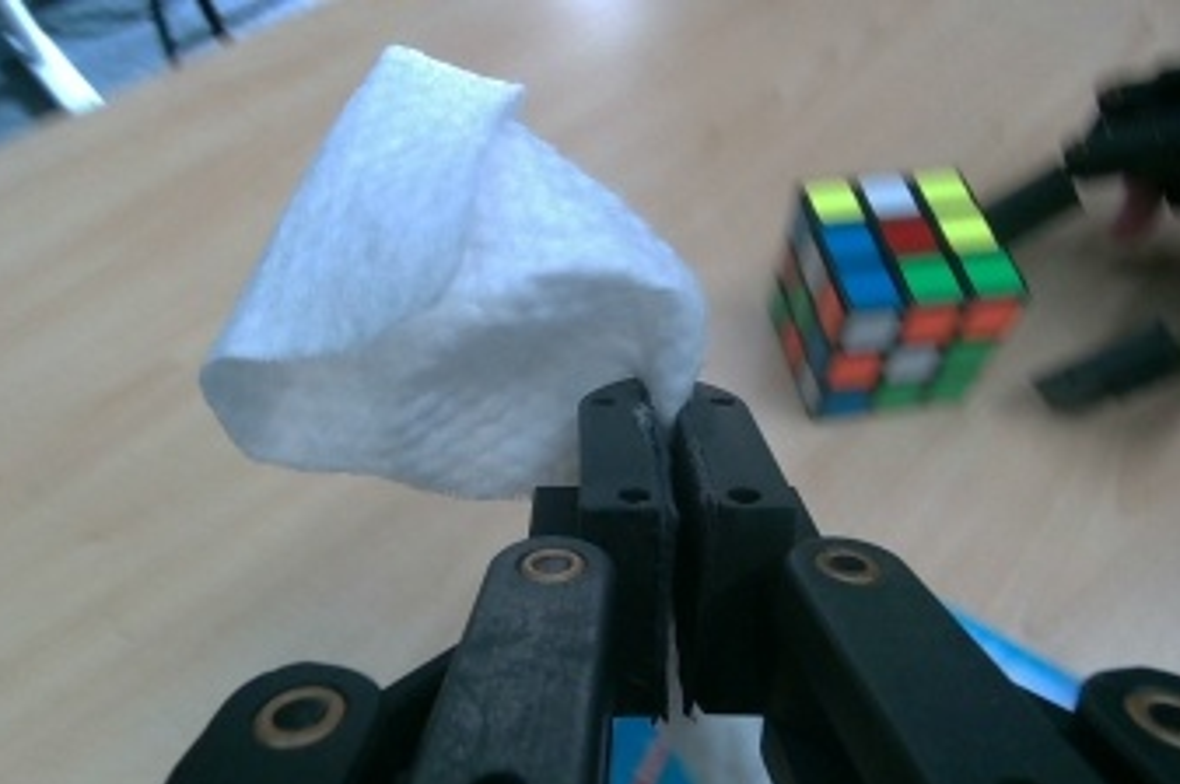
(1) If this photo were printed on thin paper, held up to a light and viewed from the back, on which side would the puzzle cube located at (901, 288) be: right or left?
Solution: Left.
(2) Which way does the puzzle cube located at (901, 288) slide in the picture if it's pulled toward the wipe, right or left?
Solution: Left.
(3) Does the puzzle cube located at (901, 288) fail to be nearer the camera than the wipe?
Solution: Yes.
